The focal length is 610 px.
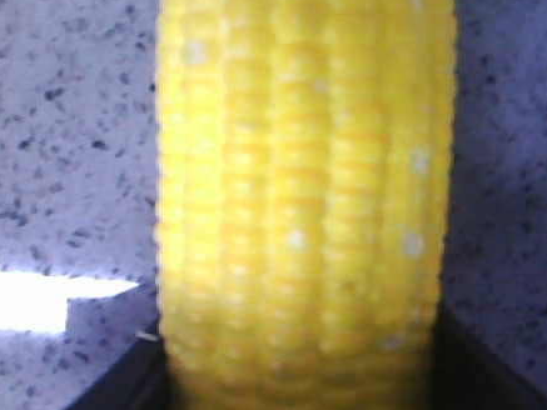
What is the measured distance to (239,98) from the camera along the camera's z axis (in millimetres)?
85

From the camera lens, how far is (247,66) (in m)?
0.085

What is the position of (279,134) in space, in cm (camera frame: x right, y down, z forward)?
(0.1, -1.0, 8.5)

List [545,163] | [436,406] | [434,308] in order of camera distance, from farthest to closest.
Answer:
[545,163], [434,308], [436,406]

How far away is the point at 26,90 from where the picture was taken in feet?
0.442

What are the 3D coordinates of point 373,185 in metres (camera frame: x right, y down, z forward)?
(0.014, -0.003, 0.087)

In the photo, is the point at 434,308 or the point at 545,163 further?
the point at 545,163

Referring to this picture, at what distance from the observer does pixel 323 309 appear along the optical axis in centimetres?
8.8

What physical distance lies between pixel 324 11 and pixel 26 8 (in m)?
0.079

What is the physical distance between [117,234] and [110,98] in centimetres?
3.0

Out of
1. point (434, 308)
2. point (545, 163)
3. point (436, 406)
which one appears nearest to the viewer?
point (436, 406)

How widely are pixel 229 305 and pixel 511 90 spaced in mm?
84

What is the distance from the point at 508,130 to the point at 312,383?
78 millimetres

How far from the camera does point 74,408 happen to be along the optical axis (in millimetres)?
78

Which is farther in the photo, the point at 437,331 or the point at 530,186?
the point at 530,186

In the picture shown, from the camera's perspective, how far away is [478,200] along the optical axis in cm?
13.7

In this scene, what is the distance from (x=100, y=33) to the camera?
0.438 feet

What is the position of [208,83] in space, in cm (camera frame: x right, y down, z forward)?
(-0.9, -1.7, 8.7)

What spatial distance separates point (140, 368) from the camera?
9.0 centimetres

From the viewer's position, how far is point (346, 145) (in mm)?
85

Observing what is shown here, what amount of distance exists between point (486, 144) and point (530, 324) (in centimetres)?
4.2

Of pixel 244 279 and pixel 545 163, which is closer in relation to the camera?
pixel 244 279

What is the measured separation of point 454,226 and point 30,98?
0.319ft
